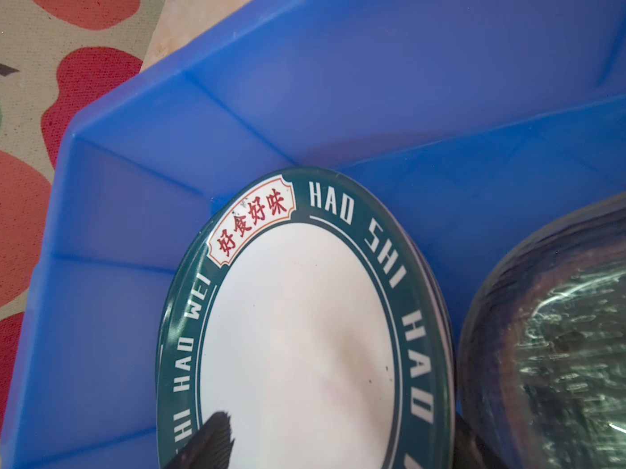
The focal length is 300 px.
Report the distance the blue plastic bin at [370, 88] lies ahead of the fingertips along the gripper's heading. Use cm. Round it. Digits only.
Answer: 8
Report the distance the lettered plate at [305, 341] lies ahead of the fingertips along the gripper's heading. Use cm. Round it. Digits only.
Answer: 5
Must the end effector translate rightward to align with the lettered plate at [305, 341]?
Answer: no
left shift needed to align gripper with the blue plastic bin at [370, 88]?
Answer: no
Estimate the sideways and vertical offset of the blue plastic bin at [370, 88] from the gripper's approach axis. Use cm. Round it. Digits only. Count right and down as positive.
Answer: (2, -9)
